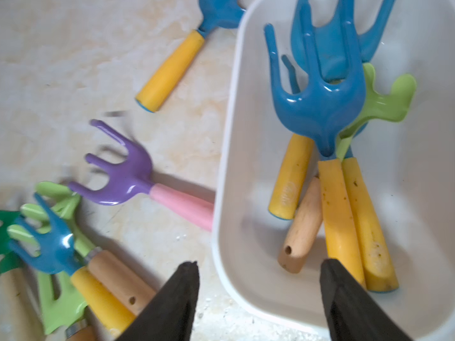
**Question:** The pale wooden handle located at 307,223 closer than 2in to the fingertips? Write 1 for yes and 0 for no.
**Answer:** 0

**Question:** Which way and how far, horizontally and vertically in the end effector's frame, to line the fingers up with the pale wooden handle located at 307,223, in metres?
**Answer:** 0.041m to the right / 0.039m down.

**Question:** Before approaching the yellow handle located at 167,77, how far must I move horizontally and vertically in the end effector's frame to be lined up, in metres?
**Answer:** 0.104m to the left / 0.054m up.

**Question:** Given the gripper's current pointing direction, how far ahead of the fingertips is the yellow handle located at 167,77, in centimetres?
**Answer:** 19.3cm.

